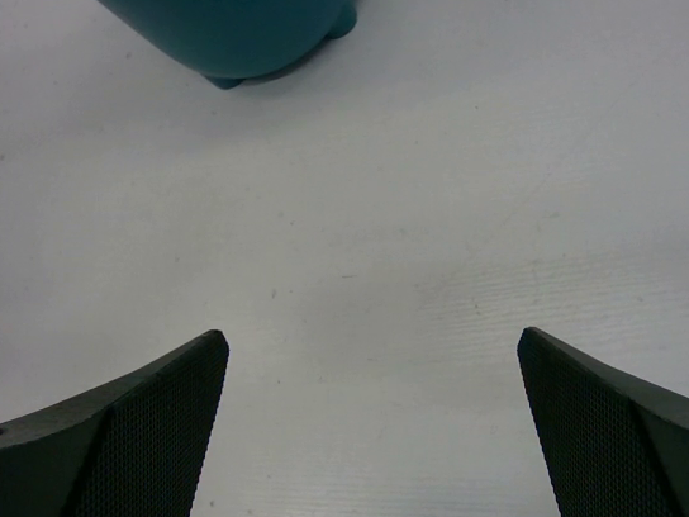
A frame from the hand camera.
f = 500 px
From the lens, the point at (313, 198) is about 40 cm away.
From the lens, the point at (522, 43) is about 37 cm away.
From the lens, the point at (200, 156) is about 45 cm away.
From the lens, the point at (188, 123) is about 47 cm away.
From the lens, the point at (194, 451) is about 12 cm away.
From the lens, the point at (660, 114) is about 32 cm away.
